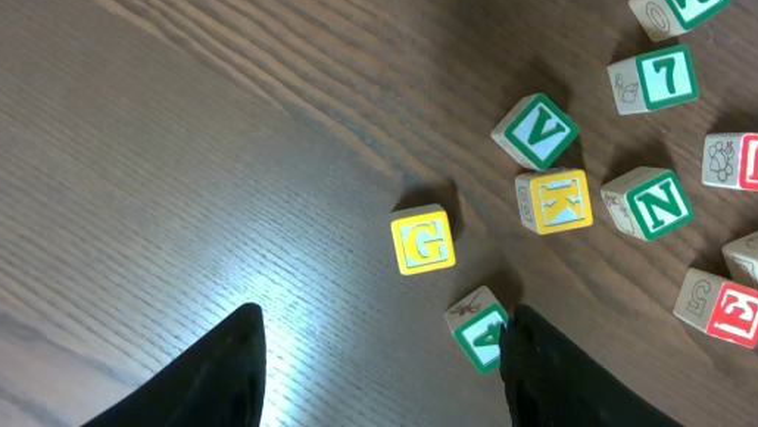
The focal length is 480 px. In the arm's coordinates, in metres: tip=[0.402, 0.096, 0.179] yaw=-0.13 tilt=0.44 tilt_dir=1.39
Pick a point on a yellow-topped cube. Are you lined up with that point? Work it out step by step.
Yellow-topped cube: at (421, 228)
Where the gripper would land: (370, 215)
Error right in the image ~ 0.028 m
Error up in the image ~ -0.003 m
Image right, in the arm's axes = (cos(yaw), sin(yaw)) = (cos(-0.13), sin(-0.13)) = (0.992, -0.130)
Image up, in the arm's axes = (-sin(yaw), cos(yaw)) = (0.130, 0.992)
Move = error right * image right + error up * image up = 0.028 * (0.992, -0.130) + (-0.003) * (0.130, 0.992) = (0.027, -0.007) m
Target = tip + move = (0.402, 0.096) + (0.027, -0.007) = (0.429, 0.089) m
Length of the move = sqrt(0.027**2 + (-0.007)**2) = 0.028 m
Lined up (within 0.02 m)? 0.028 >= 0.02, so no
